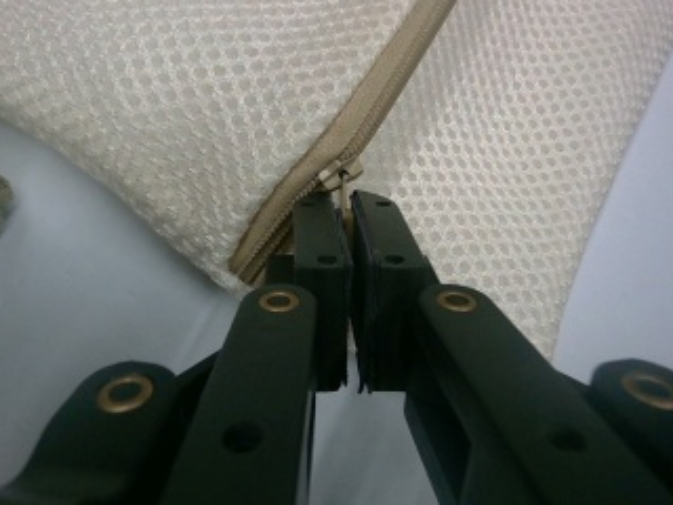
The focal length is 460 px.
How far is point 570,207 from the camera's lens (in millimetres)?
136

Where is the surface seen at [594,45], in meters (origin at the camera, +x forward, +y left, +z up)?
(0.157, -0.086, 0.070)

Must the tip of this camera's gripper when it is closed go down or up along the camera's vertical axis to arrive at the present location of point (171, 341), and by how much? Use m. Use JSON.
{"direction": "down", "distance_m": 0.026}

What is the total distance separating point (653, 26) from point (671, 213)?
0.07 metres

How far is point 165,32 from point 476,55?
0.10 m

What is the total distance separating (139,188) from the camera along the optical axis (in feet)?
0.34

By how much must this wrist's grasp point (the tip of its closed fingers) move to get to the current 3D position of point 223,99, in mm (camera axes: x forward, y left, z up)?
(-6, 25, 30)

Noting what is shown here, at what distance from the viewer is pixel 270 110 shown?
10.4 centimetres

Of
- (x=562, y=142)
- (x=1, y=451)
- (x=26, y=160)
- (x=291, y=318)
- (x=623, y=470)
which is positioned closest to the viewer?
(x=623, y=470)

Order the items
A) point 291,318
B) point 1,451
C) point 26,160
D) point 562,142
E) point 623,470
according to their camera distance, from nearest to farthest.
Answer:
point 623,470
point 291,318
point 1,451
point 26,160
point 562,142

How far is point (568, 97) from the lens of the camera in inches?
5.80

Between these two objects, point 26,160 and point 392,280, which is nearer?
point 392,280

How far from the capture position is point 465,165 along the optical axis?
0.445ft

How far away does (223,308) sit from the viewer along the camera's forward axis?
4.36 inches

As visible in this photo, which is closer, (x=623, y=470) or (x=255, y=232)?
(x=623, y=470)

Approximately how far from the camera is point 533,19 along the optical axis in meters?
0.16

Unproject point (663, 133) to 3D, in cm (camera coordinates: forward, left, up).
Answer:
(15.6, -10.8, 3.9)

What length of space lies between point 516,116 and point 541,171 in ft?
0.06

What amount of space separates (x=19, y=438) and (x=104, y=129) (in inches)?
2.89

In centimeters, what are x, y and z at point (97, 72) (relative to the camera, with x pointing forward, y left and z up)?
(10.6, 5.7, 4.3)

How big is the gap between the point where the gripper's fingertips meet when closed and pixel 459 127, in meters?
0.06

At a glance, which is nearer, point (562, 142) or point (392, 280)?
point (392, 280)

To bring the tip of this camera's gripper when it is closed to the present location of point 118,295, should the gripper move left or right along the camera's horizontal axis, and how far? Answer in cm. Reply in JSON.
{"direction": "left", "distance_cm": 5.3}

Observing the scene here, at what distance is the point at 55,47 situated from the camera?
0.365ft

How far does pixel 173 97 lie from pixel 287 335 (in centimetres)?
6.6

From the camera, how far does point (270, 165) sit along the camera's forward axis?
0.10m

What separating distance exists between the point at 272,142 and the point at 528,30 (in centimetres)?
10.6
